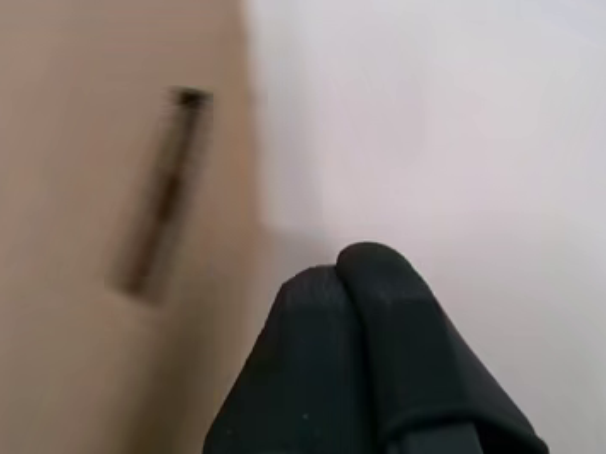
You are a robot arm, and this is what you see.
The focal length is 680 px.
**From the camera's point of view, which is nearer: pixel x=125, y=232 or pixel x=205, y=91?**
It's pixel x=125, y=232.

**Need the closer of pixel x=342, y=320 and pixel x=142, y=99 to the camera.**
Pixel x=342, y=320 is closer to the camera.

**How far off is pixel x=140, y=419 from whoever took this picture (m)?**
0.082 metres.

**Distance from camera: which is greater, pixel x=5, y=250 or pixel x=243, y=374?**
I'd go with pixel x=5, y=250.

